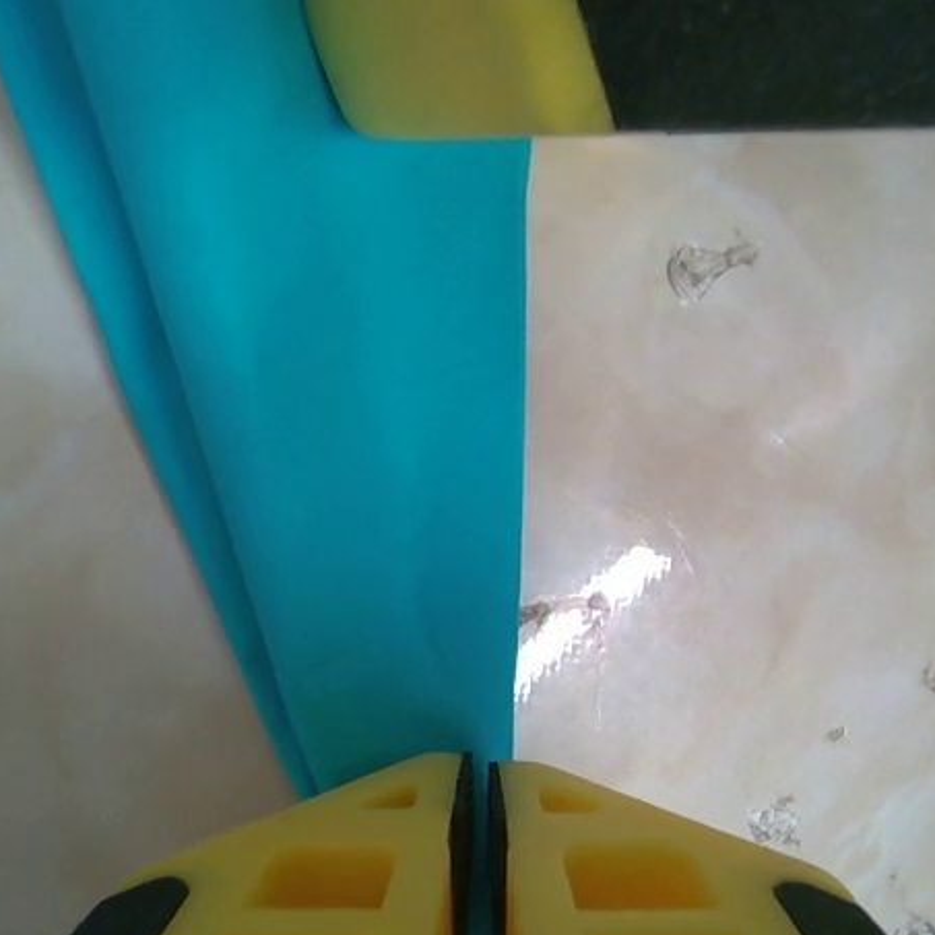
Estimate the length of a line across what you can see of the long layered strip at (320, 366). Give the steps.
True span: about 4.6 cm
Opposite edges: (142, 436), (525, 287)
Span in pixels = sqrt((525 - 142)^2 + (436 - 287)^2) = 411 px
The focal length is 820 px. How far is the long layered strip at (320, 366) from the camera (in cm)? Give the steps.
Depth = focal length * true span / span in pixels = 820 * 4.6 / 411 = 9.2 cm
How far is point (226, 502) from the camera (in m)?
0.085
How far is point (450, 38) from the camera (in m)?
0.062
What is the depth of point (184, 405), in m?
0.084
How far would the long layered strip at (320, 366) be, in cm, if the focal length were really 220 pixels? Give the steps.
Depth = focal length * true span / span in pixels = 220 * 4.6 / 411 = 2.5 cm
